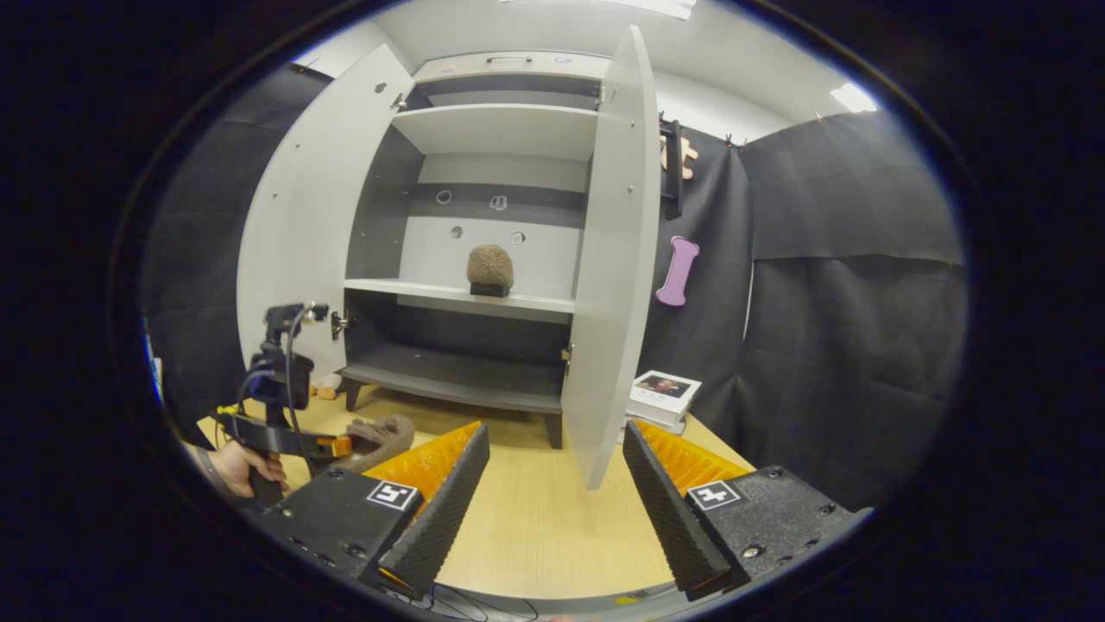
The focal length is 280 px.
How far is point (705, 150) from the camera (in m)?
0.889
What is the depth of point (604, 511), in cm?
32.7
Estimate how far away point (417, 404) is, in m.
0.590
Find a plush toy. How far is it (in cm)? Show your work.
Location: (489, 260)
Endpoints: (467, 270), (512, 270)
Apparent size = 512 − 467 = 45 px
Real size ≈ 7.0 cm
Distance = focal length × real size ÷ apparent size = 280 × 7.0 ÷ 45 = 43.6 cm
